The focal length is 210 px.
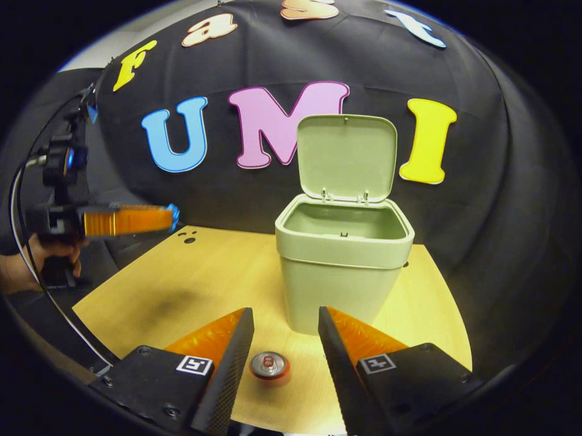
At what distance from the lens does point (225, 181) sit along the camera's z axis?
2.223 feet

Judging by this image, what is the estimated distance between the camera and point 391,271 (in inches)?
9.52

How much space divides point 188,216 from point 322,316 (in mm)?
885

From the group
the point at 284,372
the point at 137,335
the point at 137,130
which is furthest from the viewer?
the point at 137,130

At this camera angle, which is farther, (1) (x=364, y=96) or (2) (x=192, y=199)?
(2) (x=192, y=199)

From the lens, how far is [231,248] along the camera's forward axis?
74.2 centimetres

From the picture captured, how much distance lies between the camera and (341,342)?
9.0 centimetres

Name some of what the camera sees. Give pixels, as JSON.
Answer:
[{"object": "pop can", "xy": [268, 367]}]

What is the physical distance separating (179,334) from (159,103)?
0.848 meters

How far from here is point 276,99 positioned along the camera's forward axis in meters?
0.478

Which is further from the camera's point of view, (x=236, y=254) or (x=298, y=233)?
(x=236, y=254)

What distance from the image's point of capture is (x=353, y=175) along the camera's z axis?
0.384 meters

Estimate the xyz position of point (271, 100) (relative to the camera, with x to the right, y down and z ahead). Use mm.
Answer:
(-50, -385, 480)

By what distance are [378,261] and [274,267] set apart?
17.33 inches

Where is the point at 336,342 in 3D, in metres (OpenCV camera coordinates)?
(0.027, 0.079, 0.091)

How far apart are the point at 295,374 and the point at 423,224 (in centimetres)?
66.6

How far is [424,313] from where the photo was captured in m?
0.380

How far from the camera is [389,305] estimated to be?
43.3 centimetres
